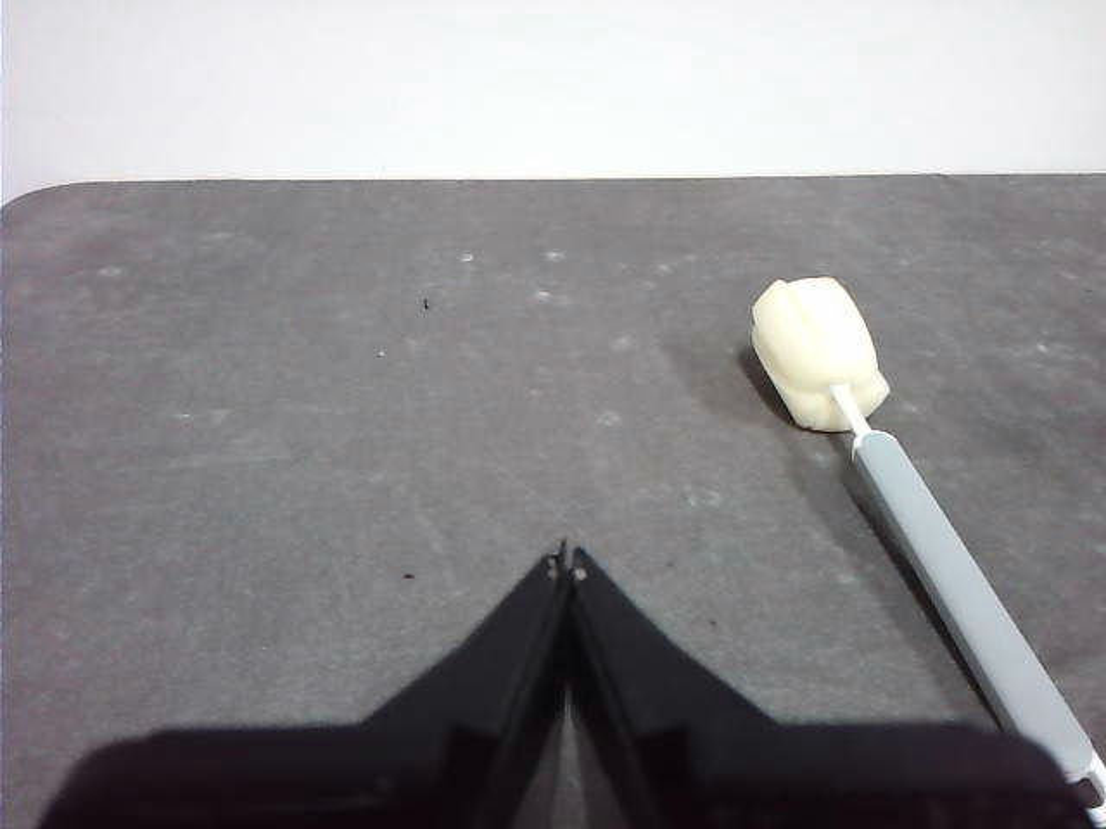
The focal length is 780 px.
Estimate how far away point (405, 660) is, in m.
0.260
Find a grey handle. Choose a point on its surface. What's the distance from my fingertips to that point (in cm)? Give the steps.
Where the fingertips would meet: pixel (565, 574), depth ≈ 13.3 cm
Grey handle: pixel (1008, 669), depth ≈ 25.0 cm
Ahead = object depth − fingertip depth = 25.0 − 13.3 = 11.7 cm
Right of the fingertips ≈ 14.0 cm
Down from the fingertips ≈ 5.4 cm
Total distance = √(ahead² + right² + down²) = √(11.7² + 14.0² + 5.4²) = 19.0 cm
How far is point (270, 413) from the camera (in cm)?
38.2
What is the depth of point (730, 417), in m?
0.395
